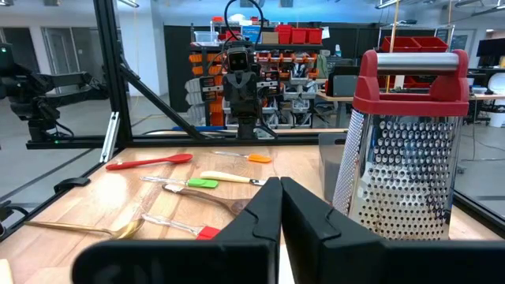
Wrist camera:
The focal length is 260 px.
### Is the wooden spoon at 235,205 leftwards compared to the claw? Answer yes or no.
Yes

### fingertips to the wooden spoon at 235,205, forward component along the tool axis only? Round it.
28 centimeters

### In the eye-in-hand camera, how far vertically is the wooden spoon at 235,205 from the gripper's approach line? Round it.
Down by 20 centimeters

